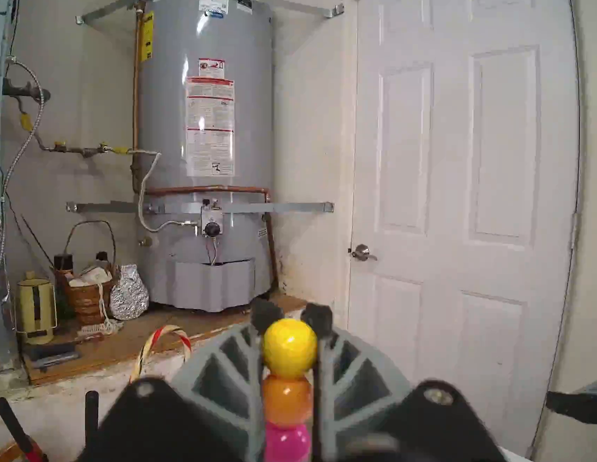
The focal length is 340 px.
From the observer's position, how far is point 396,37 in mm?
1263

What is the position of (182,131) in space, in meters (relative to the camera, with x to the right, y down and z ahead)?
(-0.441, -0.384, 1.280)

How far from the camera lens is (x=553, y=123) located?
36.50 inches

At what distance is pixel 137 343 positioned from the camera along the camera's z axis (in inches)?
42.92

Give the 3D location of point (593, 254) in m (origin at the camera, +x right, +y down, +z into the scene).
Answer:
(0.828, 0.066, 0.854)

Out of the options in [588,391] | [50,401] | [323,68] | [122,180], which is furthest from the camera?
[122,180]

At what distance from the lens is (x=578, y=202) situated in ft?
2.91

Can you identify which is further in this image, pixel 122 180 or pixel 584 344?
pixel 122 180

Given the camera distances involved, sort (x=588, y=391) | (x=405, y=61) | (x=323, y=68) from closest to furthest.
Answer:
(x=588, y=391) < (x=405, y=61) < (x=323, y=68)

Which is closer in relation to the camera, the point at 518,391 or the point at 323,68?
the point at 518,391

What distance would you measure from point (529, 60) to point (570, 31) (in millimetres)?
151

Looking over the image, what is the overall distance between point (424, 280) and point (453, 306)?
137 millimetres

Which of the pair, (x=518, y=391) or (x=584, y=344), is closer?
(x=584, y=344)

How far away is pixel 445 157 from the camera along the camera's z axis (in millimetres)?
1178

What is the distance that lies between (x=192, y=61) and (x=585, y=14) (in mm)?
1306

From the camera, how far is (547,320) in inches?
38.37

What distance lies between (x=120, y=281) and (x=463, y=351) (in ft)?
4.28

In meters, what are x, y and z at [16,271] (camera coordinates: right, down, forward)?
(-1.197, 0.173, 1.292)

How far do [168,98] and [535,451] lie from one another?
5.948 feet

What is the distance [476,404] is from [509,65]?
1156 mm

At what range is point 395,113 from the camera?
4.252 feet

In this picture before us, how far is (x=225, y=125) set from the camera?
1326 mm

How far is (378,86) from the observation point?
133.2cm
